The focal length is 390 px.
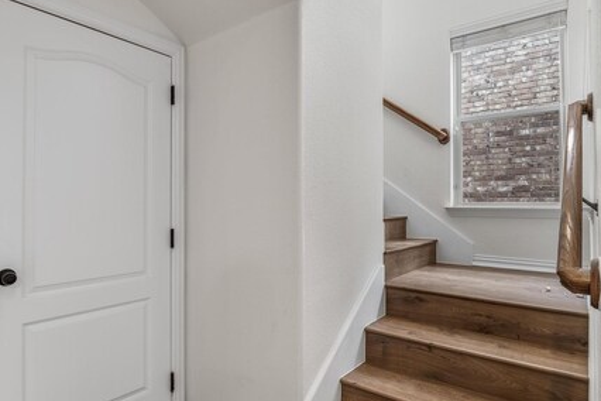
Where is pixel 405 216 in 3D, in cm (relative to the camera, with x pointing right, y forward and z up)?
(90, 343, -14)

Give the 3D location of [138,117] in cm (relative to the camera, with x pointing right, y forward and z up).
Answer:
(-83, 200, 42)

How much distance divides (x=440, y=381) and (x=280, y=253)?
37.9 inches

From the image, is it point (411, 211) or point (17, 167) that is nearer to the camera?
point (17, 167)

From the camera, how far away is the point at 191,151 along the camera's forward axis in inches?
85.9

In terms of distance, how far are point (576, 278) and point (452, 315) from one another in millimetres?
1104

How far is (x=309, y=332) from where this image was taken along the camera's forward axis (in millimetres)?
1738

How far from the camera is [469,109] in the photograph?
327cm

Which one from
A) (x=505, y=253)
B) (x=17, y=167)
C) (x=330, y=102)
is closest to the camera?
(x=17, y=167)

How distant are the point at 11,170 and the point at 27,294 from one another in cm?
52

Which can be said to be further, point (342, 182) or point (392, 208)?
point (392, 208)

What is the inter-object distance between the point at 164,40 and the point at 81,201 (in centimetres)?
96

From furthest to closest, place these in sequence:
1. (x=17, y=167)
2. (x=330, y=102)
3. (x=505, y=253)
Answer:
(x=505, y=253) > (x=330, y=102) > (x=17, y=167)

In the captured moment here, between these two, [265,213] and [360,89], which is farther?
[360,89]

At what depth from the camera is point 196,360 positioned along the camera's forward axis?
2141 millimetres

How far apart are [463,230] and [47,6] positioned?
121 inches

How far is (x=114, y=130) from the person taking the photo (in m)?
1.89

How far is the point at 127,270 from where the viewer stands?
1.95m

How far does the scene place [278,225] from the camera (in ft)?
5.82

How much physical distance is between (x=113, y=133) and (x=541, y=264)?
9.68 ft

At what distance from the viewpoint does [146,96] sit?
80.0 inches

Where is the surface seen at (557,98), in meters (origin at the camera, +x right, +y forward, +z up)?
(1.84, 2.89, 0.73)

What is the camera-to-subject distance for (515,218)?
3.03 metres
